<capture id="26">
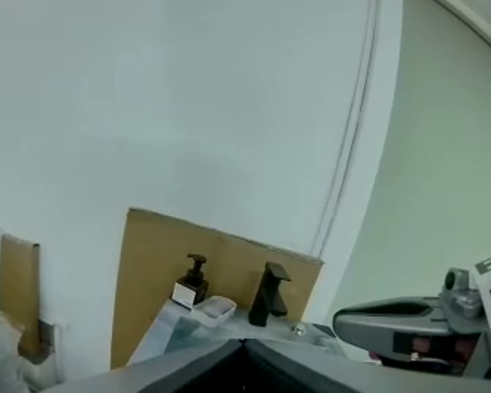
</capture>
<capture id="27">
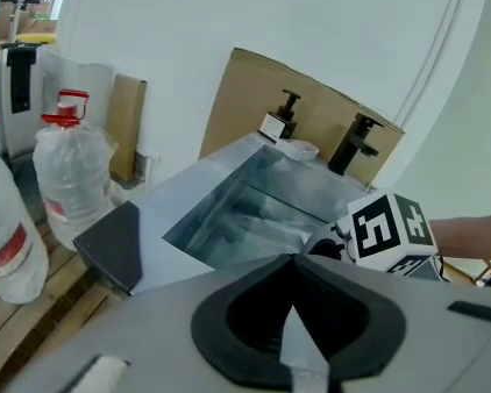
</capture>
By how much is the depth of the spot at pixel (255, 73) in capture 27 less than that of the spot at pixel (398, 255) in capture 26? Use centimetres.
34.5 cm.
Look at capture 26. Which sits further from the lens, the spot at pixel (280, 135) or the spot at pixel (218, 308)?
The spot at pixel (280, 135).
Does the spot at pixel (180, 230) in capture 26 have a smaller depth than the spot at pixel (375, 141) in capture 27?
No.
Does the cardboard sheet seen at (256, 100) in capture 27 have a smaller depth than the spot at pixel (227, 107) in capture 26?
Yes.
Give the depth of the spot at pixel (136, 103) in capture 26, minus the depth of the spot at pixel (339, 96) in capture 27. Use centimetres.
22.8 cm.
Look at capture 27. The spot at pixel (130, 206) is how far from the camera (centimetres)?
16.1 cm.
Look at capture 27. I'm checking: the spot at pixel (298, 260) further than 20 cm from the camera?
No.
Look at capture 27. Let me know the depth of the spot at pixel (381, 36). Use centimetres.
27.9 cm.
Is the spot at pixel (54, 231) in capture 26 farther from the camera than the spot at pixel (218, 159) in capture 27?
Yes.
